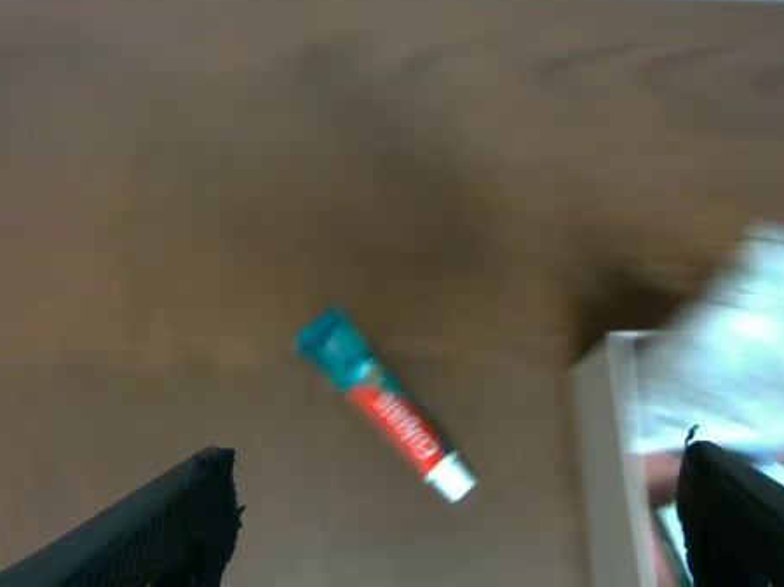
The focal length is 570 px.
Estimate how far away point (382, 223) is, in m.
0.412
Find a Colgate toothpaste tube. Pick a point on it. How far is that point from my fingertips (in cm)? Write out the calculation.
Where the fingertips would meet: at (441, 474), depth ≈ 9.5 cm
Colgate toothpaste tube: at (331, 344), depth ≈ 36.4 cm
Ahead = object depth − fingertip depth = 36.4 − 9.5 = 26.9 cm
Right of the fingertips ≈ -7.3 cm
Down from the fingertips ≈ 1.1 cm
Total distance = √(ahead² + right² + down²) = √(26.9² + (-7.3)² + 1.1²) = 27.9 cm
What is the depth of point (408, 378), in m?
0.372
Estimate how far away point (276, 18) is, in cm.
47.3
